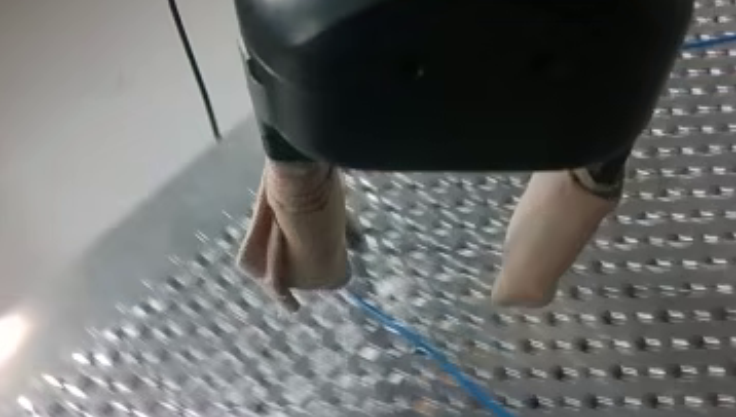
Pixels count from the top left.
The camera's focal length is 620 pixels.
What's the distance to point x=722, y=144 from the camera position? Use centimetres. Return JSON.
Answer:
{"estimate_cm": 35.5}
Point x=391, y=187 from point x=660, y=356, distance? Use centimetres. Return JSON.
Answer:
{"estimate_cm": 17.3}
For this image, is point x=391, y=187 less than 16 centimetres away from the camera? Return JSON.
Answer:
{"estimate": false}
